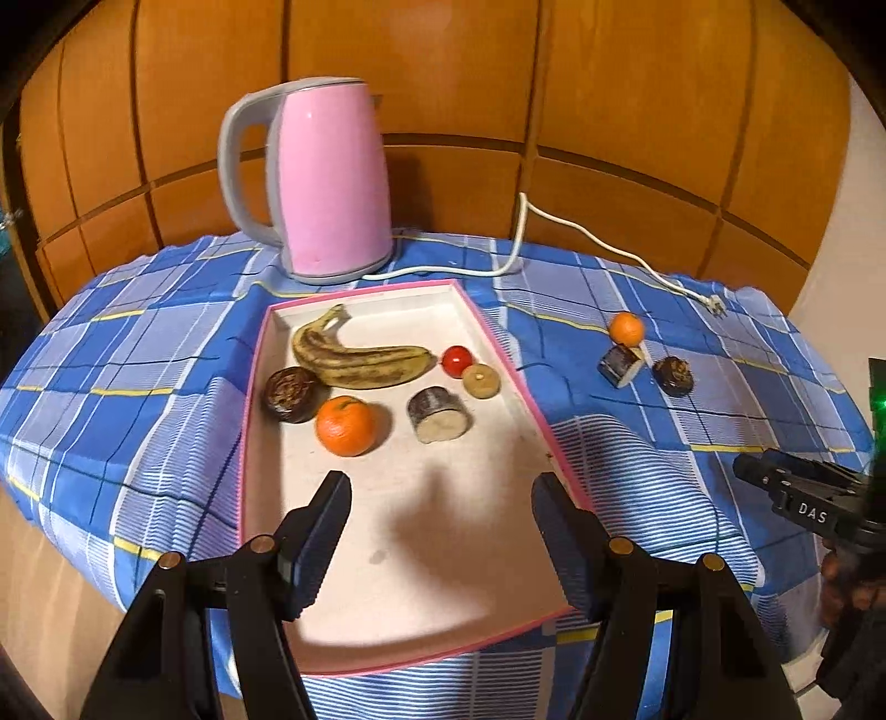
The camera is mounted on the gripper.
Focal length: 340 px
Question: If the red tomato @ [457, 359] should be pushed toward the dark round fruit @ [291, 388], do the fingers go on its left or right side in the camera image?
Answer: right

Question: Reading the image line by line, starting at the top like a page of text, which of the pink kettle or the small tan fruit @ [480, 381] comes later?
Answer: the small tan fruit

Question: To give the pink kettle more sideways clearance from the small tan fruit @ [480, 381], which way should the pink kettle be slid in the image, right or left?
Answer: left

